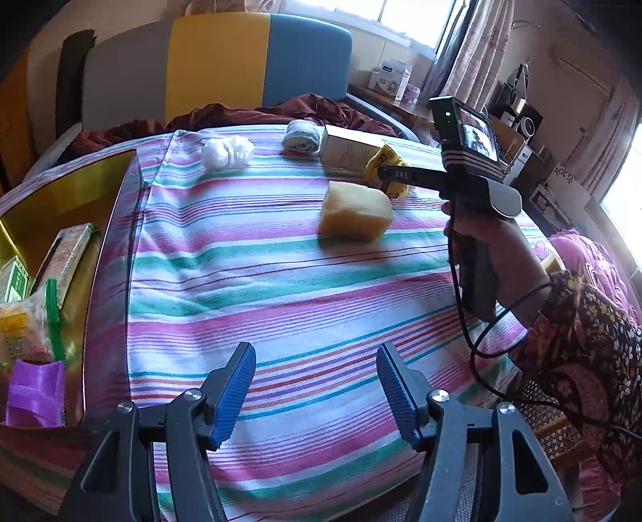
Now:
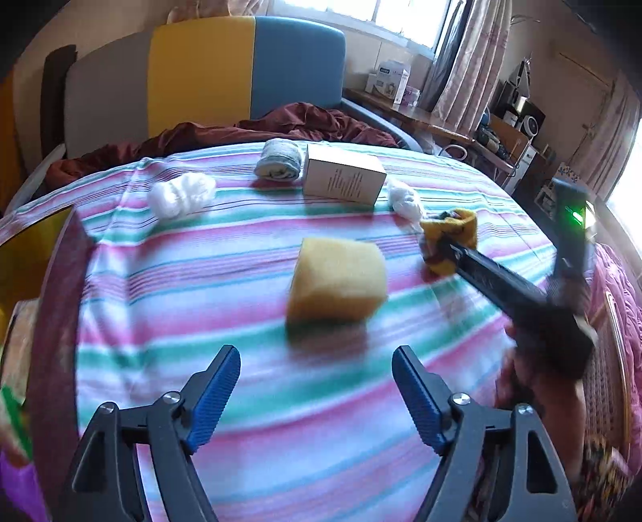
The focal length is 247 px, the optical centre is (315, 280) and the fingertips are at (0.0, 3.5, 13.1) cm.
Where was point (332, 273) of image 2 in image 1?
[353, 200]
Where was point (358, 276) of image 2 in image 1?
[371, 205]
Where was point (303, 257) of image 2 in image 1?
[331, 191]
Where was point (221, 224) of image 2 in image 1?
[260, 176]
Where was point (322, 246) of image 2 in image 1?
[344, 186]
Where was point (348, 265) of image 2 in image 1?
[364, 198]
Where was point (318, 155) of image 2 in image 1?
[335, 132]
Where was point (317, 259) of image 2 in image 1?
[343, 193]
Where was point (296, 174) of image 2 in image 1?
[316, 147]
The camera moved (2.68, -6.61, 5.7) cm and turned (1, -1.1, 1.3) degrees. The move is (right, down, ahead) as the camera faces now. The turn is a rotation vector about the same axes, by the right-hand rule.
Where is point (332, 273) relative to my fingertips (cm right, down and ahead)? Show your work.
Same point in image 1: (353, 200)
Lens distortion: too large to triangulate
Depth by eye ≈ 16.3 cm
Right of the camera = (x - centre x) * depth / focal length = (332 - 315) * 16.3 / 247 = 1.1 cm
Down from the camera = (y - centre y) * depth / focal length = (273 - 280) * 16.3 / 247 = -0.5 cm
From the fingertips = (right, down, depth) - fingertips = (1.1, -0.5, 16.3) - (0.0, 3.5, 13.1) = (1.1, -4.0, 3.2) cm
Would closing now pinch that exact spot? no
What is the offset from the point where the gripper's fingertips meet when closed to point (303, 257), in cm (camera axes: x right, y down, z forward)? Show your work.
Same point in image 1: (331, 191)
Lens distortion: too large to triangulate
Depth by eye ≈ 16.7 cm
Right of the camera = (x - centre x) * depth / focal length = (303 - 315) * 16.7 / 247 = -0.8 cm
Down from the camera = (y - centre y) * depth / focal length = (257 - 280) * 16.7 / 247 = -1.6 cm
From the fingertips = (right, down, depth) - fingertips = (-0.8, -1.6, 16.7) - (0.0, 3.5, 13.1) = (-0.8, -5.1, 3.6) cm
Would closing now pinch that exact spot? no
